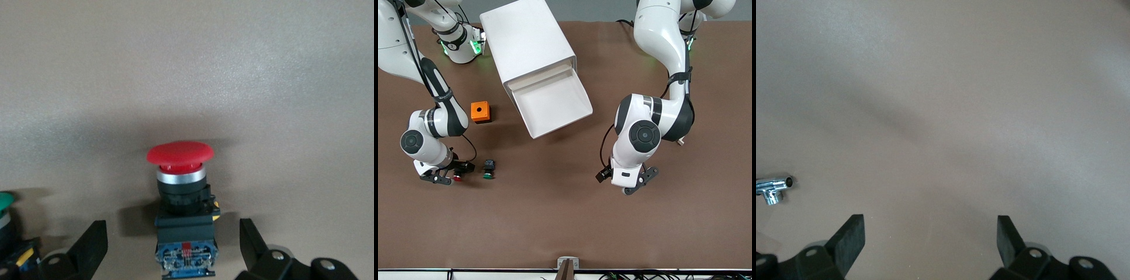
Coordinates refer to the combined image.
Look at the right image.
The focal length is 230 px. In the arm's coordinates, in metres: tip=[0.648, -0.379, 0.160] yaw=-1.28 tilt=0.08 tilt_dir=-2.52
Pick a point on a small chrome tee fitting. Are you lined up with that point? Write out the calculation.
Small chrome tee fitting: at (773, 187)
Where the gripper would land: (934, 166)
Offset right in the picture ≈ -0.223 m
Offset up in the picture ≈ -0.021 m
Picture right, in the arm's axes = (cos(yaw), sin(yaw)) = (cos(-1.28), sin(-1.28)) = (0.287, -0.958)
Picture up, in the arm's axes = (-sin(yaw), cos(yaw)) = (0.958, 0.287)
Move = offset right × picture right + offset up × picture up = -0.223 × (0.287, -0.958) + (-0.021) × (0.958, 0.287) = (-0.084, 0.208) m
Target = tip + move = (0.648, -0.379) + (-0.084, 0.208) = (0.564, -0.171) m
Length of the move = √((-0.084)² + 0.208²) = 0.224 m
Lined up (within 0.02 m)? 0.224 ≥ 0.02, so no
